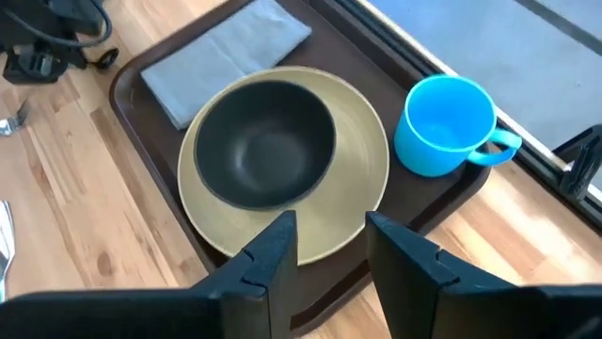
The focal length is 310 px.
Splitting the image down the middle and listing items per half, on which half's list, left or right, does the blue cup not appear? -> left
Which vertical line of a 3x3 composition grid lies closer to the blue cup: right or left? -> right
